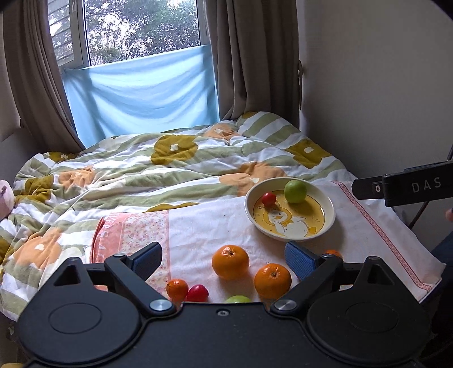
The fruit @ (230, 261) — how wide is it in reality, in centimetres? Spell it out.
Six centimetres
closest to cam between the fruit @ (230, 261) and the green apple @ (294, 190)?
The fruit
